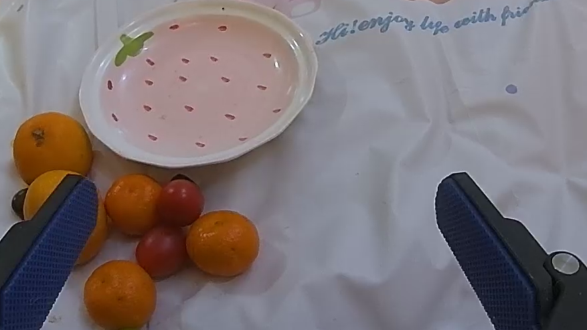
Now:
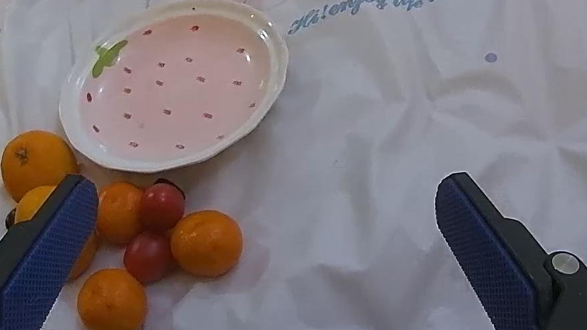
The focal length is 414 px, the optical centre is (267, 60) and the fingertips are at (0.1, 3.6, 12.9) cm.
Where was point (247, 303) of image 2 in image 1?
[262, 307]
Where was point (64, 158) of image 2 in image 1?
[81, 144]
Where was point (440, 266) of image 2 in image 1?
[451, 283]
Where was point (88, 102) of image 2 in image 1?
[108, 90]
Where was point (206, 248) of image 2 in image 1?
[224, 248]
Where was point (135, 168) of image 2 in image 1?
[154, 161]
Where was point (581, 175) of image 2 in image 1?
out of view
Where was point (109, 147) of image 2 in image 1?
[127, 137]
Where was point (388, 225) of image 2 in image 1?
[406, 241]
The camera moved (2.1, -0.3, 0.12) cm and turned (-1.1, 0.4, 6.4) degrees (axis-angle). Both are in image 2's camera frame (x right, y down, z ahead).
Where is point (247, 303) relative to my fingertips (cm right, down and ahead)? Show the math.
In image 1: (262, 307)
Lens distortion: too large to triangulate
Estimated depth ≈ 20.1 cm
Right of the camera ≈ -1.1 cm
Down from the camera ≈ 13.5 cm
Offset = (right, down, depth) − fingertips = (-1.1, 13.5, 20.1) − (0.1, 3.6, 12.9) = (-1.2, 9.9, 7.2) cm
Between the fingers? no
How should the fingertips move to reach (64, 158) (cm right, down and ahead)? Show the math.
In image 1: (81, 144)
Lens distortion: too large to triangulate
Estimated depth ≈ 27.9 cm
Right of the camera ≈ -15.3 cm
Down from the camera ≈ 7.4 cm
Offset = (right, down, depth) − fingertips = (-15.3, 7.4, 27.9) − (0.1, 3.6, 12.9) = (-15.4, 3.8, 15.0) cm
Between the fingers? no
